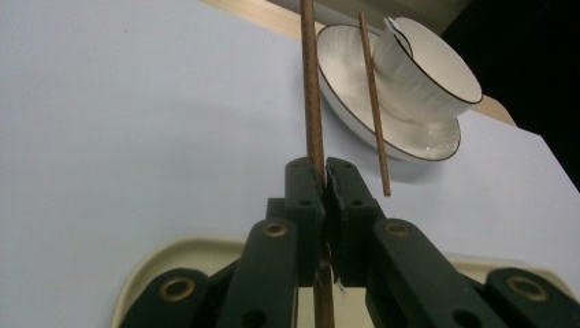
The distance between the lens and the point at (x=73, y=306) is 12.8 cm.
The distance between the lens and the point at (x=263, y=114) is 24.4 cm.
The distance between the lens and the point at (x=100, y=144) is 17.2 cm.
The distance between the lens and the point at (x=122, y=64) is 20.9 cm.
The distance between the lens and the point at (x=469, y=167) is 34.7 cm.
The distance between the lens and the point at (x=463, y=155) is 35.5 cm.
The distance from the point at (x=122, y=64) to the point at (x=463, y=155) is 36.2 cm.
